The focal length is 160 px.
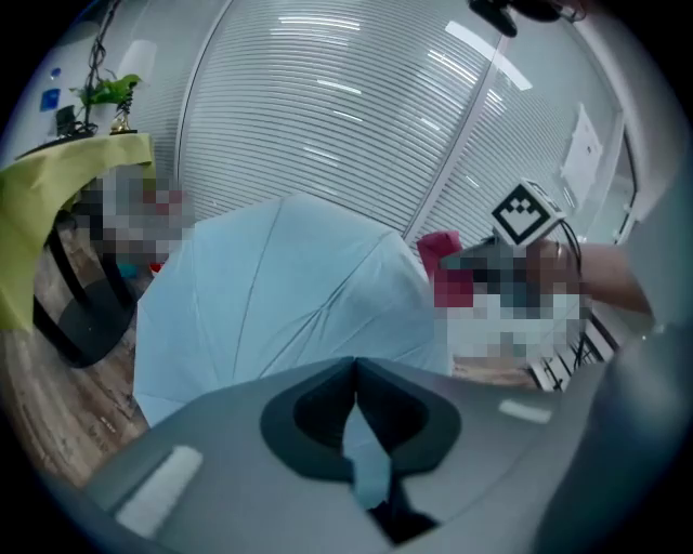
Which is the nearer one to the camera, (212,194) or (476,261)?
(476,261)

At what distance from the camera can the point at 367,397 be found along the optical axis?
86 millimetres

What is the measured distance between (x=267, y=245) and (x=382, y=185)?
480mm

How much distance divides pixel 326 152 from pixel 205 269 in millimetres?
535

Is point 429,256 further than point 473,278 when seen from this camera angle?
Yes

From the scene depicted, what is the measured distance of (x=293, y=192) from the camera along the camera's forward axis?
1.911 feet

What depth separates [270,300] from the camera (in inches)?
9.15

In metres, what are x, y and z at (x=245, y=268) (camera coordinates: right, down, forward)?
(-0.174, -0.012, 0.248)

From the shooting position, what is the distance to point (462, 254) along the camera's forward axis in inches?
8.68

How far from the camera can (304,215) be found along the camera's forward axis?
12.43 inches

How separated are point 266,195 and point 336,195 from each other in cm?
29.0

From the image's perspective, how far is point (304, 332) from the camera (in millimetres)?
224

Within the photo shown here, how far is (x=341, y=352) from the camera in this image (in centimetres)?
22.7

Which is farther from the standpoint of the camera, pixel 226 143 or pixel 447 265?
pixel 226 143

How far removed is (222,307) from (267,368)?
0.12m

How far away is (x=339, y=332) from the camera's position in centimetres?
23.9

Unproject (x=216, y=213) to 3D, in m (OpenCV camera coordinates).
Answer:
(-0.643, -0.303, 0.635)

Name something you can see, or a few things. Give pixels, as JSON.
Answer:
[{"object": "blue fabric", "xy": [363, 454]}]
